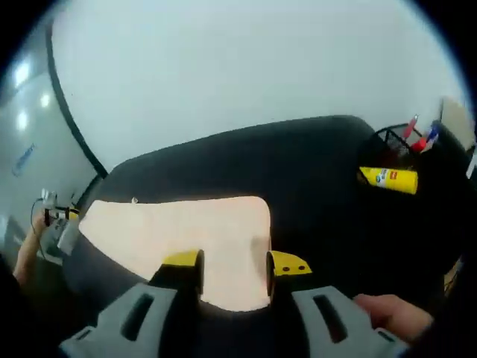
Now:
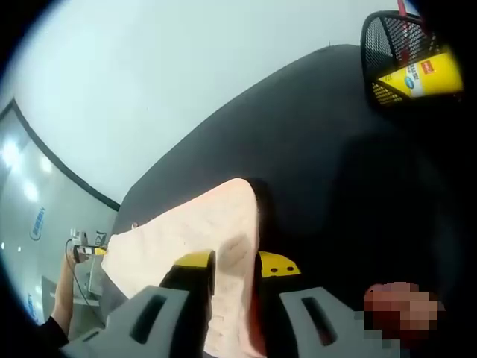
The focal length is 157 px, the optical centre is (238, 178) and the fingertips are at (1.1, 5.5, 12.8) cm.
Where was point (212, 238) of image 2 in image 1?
[245, 217]
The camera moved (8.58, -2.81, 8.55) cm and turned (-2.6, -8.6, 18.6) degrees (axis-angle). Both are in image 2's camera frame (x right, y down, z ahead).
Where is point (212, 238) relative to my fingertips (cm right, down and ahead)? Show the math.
In image 1: (245, 217)
Lens distortion: small
Without the rotation = (245, 217) rotated by (2.6, 8.6, -18.6) degrees = (280, 202)
Disparity in x = 280 − 212 = 68 px
Pixels from centre = 280 − 238 = 42 px
Depth = (focal length × move right − pixels from centre × move ahead) ÷ disparity = (157 × 8.58 − 42 × 8.55) ÷ 68 = (1347.06 − 359.1) ÷ 68 = 987.96 ÷ 68 = 14.5 cm
Right of the camera ≈ -2.6 cm
Down from the camera ≈ 5.9 cm
From the fingertips = (right, down, depth) − fingertips = (-2.6, 5.9, 14.5) − (1.1, 5.5, 12.8) = (-3.7, 0.4, 1.7) cm
Between the fingers? no
